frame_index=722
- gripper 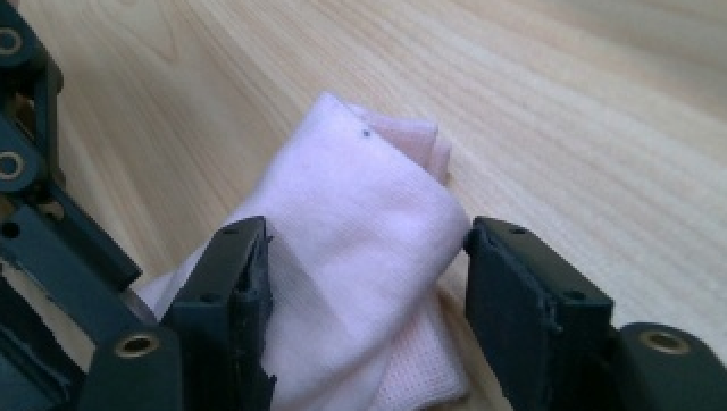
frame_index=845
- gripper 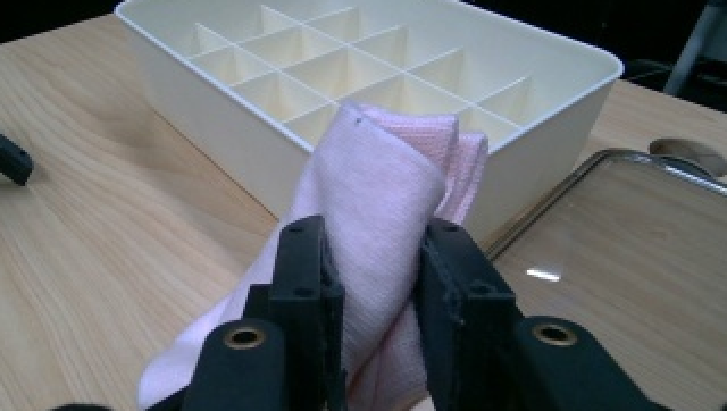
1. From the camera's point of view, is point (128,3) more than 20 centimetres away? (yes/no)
yes
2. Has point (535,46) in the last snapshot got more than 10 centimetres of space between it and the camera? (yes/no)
yes
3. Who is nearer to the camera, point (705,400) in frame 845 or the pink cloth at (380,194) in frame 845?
pink cloth at (380,194) in frame 845
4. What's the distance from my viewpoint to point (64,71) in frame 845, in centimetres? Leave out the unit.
43.7
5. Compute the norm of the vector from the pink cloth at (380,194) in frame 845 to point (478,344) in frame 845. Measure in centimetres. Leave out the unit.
3.2
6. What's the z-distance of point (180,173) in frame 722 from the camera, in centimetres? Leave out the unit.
14.9
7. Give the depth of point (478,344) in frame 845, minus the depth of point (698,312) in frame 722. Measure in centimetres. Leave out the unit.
-3.2
